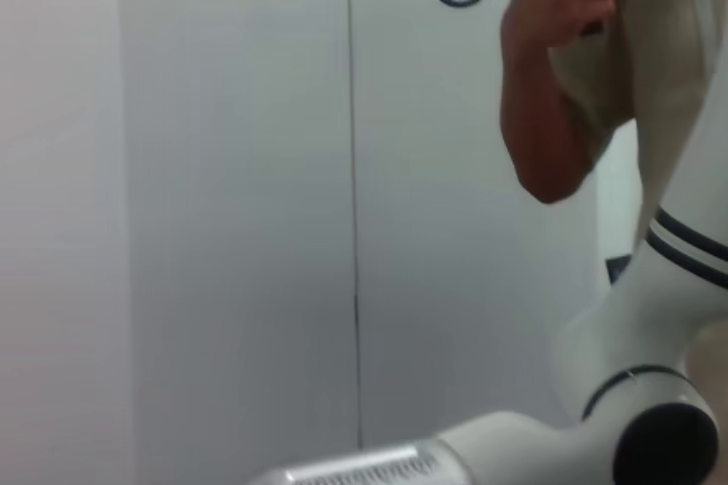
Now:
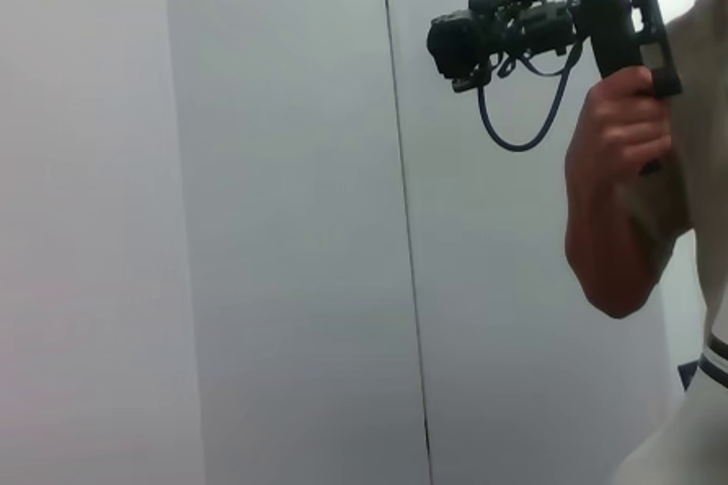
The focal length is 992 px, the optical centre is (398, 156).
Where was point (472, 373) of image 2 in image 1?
[404, 252]
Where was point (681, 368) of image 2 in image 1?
[609, 261]
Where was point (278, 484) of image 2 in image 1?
[202, 347]
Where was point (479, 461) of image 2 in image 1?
[403, 337]
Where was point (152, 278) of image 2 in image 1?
[81, 122]
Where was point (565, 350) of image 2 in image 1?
[497, 236]
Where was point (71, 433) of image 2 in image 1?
out of view
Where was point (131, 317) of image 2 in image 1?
[56, 161]
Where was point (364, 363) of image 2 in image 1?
[297, 235]
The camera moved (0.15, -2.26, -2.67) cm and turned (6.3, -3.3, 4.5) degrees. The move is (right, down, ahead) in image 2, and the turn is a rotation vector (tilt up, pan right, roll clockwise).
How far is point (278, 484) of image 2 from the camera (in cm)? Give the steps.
Match in image 1: (202, 347)
Lens distortion: small
With the camera's turn undone = (202, 347) rotated by (-6.3, 3.3, -4.5) degrees = (276, 474)
Disparity in y = 474 - 484 = -10 px
Pixels from centre = 474 - 156 = 318 px
Depth = (focal length * move down - pixels from centre * move ahead) / disparity = (992 * (-2.26) - 318 * (-2.67)) / (-10) = (-2241.92 - (-849.06)) / (-10) = -1392.86 / (-10) = 139.3 cm
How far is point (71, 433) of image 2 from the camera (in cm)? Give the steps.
Match in image 1: out of view, so can't triangulate
Depth by eye ≈ 77.8 cm
